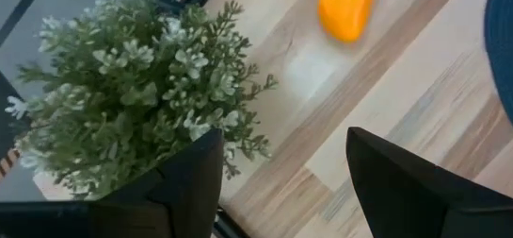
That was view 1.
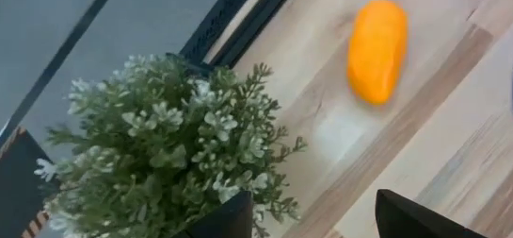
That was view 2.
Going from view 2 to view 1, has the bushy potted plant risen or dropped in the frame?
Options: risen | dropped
risen
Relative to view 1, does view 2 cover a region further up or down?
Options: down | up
up
